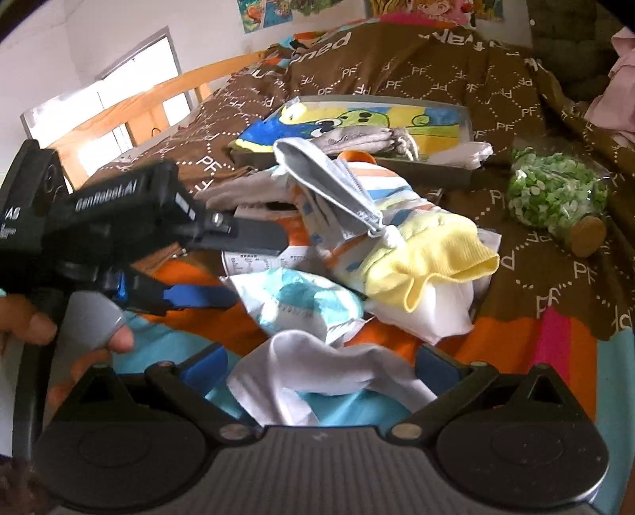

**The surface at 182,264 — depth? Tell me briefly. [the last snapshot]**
267mm, roughly.

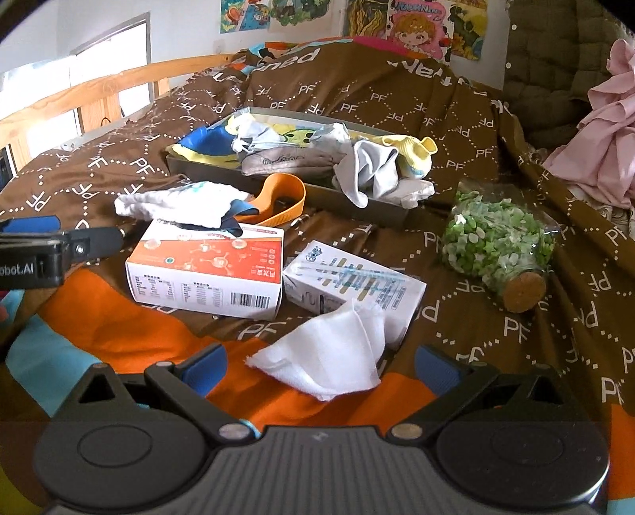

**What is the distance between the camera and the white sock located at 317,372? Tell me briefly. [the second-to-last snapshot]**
That's 151mm.

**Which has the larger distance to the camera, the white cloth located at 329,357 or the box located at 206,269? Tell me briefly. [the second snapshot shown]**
That would be the box.

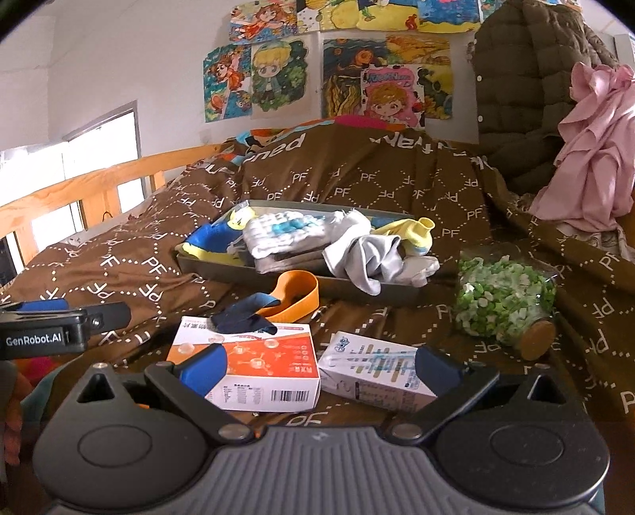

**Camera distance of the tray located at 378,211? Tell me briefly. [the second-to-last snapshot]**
322mm, roughly.

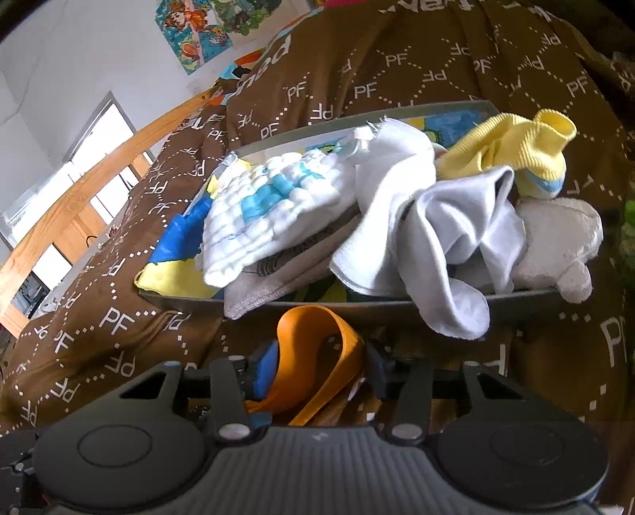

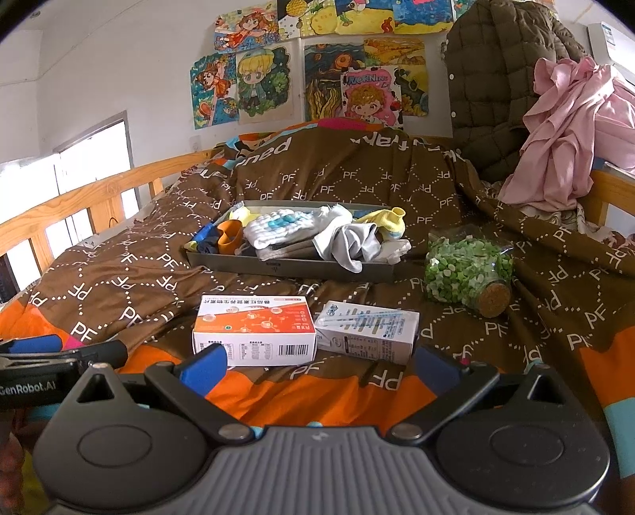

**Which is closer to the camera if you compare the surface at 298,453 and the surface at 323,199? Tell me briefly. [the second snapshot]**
It's the surface at 298,453.

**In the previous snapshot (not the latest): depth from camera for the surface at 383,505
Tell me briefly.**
36mm from the camera.

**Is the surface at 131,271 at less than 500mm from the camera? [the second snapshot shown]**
yes

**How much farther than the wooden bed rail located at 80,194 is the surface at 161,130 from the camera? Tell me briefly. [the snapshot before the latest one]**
It's 189mm deeper.

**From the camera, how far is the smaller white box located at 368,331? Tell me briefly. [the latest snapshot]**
Around 306mm.

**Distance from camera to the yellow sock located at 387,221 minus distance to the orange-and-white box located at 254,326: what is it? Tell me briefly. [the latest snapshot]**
About 143mm further away.

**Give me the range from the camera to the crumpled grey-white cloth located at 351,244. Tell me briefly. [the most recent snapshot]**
Around 424mm.

